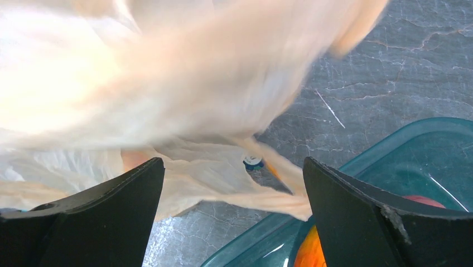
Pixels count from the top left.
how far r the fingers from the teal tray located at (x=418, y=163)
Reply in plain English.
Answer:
The teal tray located at (x=418, y=163) sits 11.0 in from the gripper's fingertips.
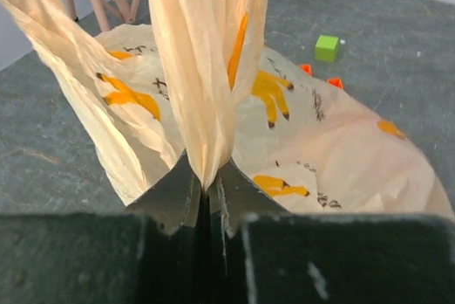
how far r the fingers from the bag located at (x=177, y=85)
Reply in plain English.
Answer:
The bag located at (x=177, y=85) sits 2.1 in from the gripper's fingertips.
